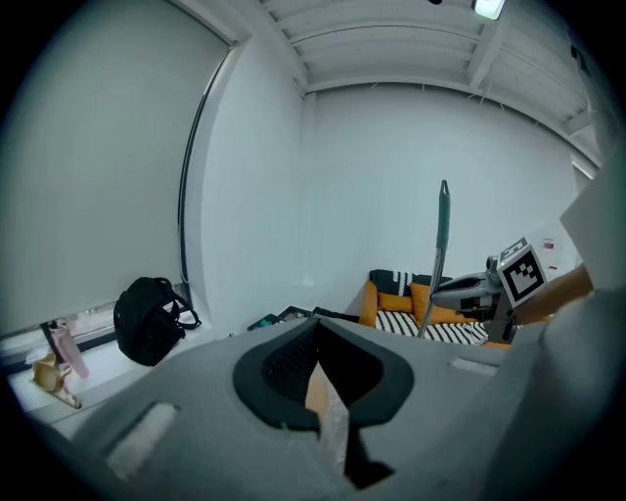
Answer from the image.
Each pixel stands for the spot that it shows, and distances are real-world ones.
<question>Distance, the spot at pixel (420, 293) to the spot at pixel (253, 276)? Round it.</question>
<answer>About 132 centimeters apart.</answer>
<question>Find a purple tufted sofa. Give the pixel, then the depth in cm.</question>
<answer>The camera can't see the purple tufted sofa from here.</answer>
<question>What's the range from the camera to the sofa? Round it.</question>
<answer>Roughly 108 centimeters.</answer>
